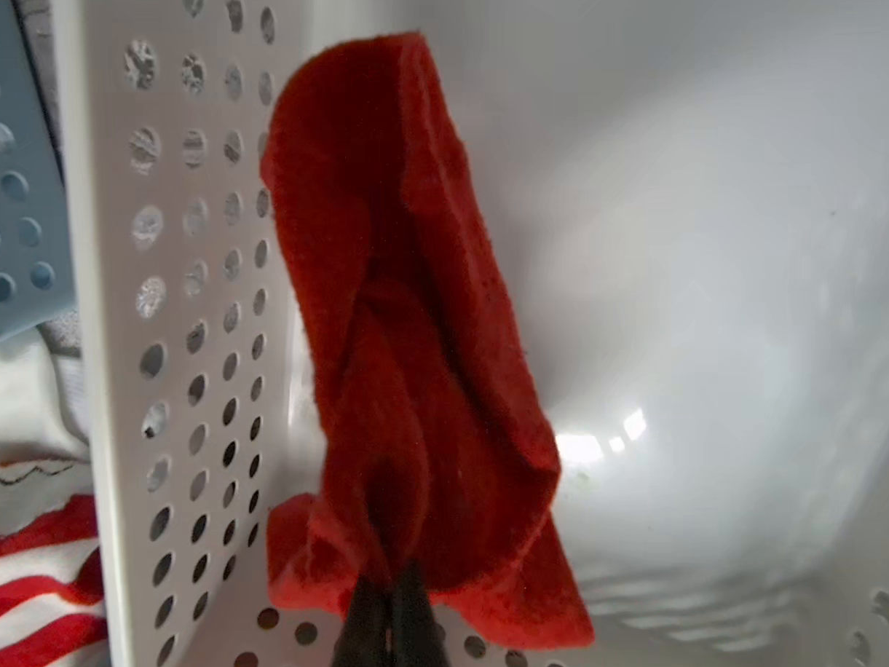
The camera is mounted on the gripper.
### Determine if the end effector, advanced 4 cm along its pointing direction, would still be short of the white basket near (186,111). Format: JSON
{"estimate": true}

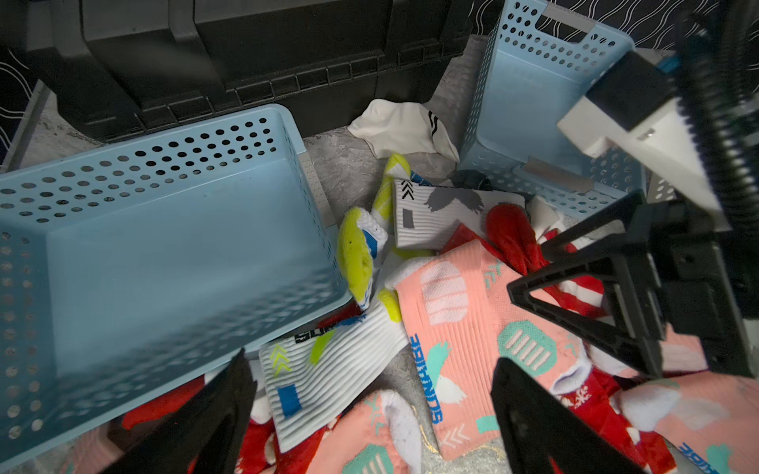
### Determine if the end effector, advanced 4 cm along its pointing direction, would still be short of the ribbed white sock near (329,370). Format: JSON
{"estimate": true}

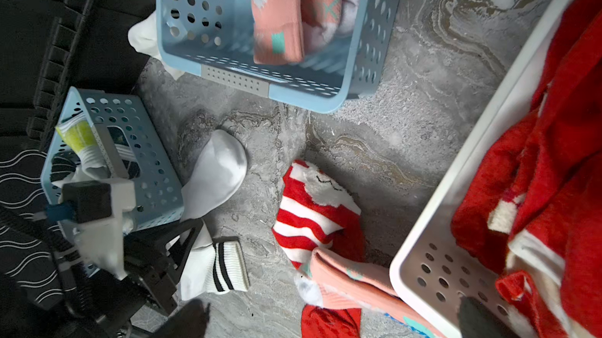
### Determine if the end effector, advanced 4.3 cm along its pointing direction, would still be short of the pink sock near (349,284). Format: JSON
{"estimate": true}

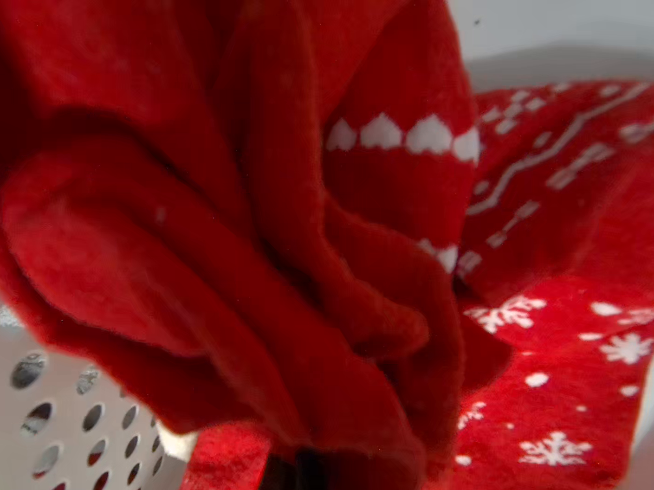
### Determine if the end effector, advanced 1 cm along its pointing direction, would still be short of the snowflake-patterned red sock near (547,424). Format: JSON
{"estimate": true}

